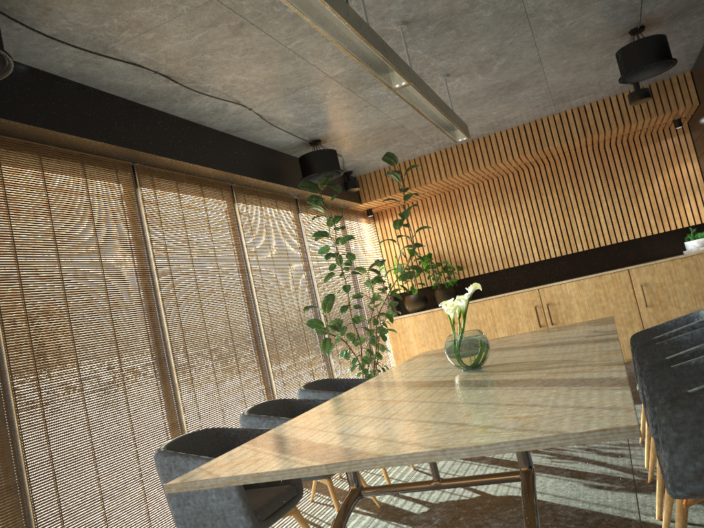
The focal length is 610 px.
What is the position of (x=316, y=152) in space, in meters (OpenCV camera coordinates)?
(-0.40, -1.25, 6.83)

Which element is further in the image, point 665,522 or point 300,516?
point 300,516

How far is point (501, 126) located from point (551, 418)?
21.8ft

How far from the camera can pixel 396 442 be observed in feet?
7.63

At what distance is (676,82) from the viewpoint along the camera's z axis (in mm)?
7665

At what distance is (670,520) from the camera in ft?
9.79

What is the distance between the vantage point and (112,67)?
426 centimetres

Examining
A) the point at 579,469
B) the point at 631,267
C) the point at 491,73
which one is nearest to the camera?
the point at 579,469

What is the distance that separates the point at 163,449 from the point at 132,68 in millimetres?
2648

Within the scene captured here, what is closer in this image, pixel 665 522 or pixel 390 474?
pixel 665 522

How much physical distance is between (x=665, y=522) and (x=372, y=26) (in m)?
3.67

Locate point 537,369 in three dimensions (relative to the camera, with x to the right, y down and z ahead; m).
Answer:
(1.02, 0.58, 3.34)

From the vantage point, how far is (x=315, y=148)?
7.06 meters

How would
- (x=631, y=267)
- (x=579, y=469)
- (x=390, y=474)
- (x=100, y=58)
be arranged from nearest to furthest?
(x=100, y=58), (x=579, y=469), (x=390, y=474), (x=631, y=267)

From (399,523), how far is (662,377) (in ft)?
6.67

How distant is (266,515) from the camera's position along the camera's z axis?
3.37m

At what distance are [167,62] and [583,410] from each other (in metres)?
3.65

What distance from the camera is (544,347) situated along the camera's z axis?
14.0 ft

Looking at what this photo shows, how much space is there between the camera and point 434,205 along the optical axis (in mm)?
10013

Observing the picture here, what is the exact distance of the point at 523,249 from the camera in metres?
9.48

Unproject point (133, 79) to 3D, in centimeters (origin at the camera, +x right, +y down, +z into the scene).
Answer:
(-162, -137, 452)

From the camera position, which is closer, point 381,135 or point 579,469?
point 579,469

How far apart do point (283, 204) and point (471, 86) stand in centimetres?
260
